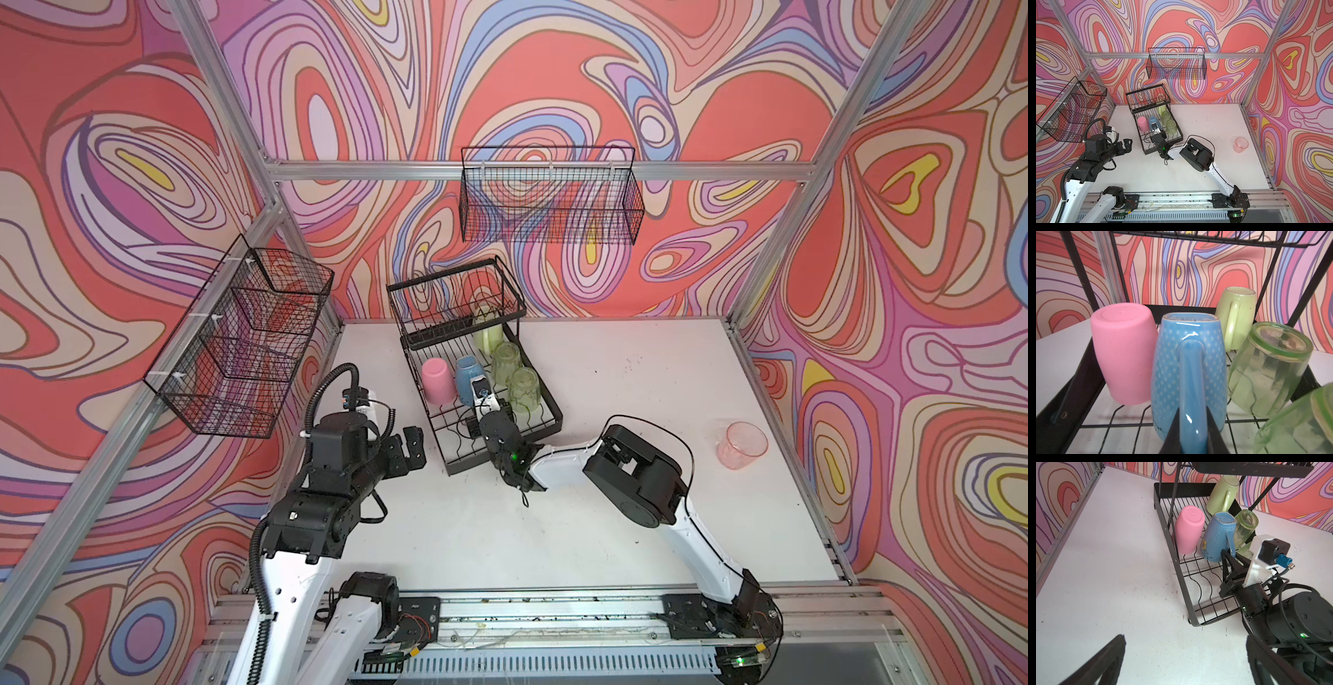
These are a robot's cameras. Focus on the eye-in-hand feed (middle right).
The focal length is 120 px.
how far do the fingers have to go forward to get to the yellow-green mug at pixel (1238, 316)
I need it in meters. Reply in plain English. The approach depth from the fingertips to the yellow-green mug at pixel (1238, 316) is about 0.156 m.
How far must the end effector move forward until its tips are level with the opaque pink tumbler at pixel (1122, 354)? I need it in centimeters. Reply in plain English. In the gripper's forward direction, the gap from the tips to the opaque pink tumbler at pixel (1122, 354) measures 4.4 cm.
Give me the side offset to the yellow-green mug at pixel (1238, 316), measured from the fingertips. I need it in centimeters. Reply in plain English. The horizontal offset in the image from the tool tip to the yellow-green mug at pixel (1238, 316) is 8.7 cm to the right.
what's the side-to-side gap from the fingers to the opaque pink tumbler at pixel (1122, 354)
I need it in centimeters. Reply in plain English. Centering the tool tip on the opaque pink tumbler at pixel (1122, 354) calls for a sideways translation of 6.6 cm to the left.
